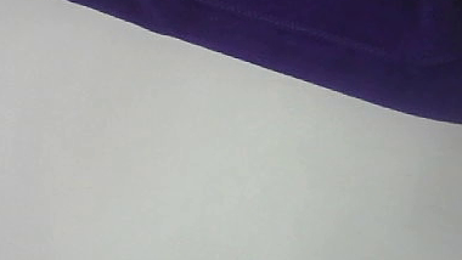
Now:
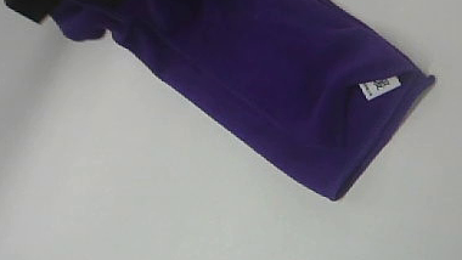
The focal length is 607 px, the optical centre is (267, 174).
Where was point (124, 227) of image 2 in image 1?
[73, 187]
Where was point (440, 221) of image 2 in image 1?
[451, 175]
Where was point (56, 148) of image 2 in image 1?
out of view
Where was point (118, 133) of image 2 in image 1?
[50, 72]
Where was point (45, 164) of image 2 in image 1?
out of view
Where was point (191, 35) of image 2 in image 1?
out of view
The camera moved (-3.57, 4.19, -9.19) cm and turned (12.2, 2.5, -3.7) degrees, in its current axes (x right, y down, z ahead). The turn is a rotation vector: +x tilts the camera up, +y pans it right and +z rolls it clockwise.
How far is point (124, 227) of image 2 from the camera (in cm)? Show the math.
Same point in image 1: (73, 187)
Lens distortion: small
Without the rotation = (73, 187) rotated by (-12.2, -2.5, 3.7) degrees = (33, 306)
Disparity in x = 33 - 124 = -91 px
Pixels from centre = 33 - 267 = -234 px
Depth = (focal length * move right - pixels from centre * move ahead) / disparity = (607 * (-3.57) - (-234) * (-9.19)) / (-91) = (-2166.99 - 2150.46) / (-91) = -4317.45 / (-91) = 47.4 cm
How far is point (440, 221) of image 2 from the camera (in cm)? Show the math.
Same point in image 1: (451, 175)
Lens distortion: small
Without the rotation = (451, 175) rotated by (-12.2, -2.5, 3.7) degrees = (422, 317)
Disparity in y = 317 - 221 = 96 px
Pixels from centre = 317 - 174 = 143 px
Depth = (focal length * move down - pixels from centre * move ahead) / disparity = (607 * 4.19 - 143 * (-9.19)) / 96 = (2543.33 - (-1314.17)) / 96 = 3857.5 / 96 = 40.2 cm
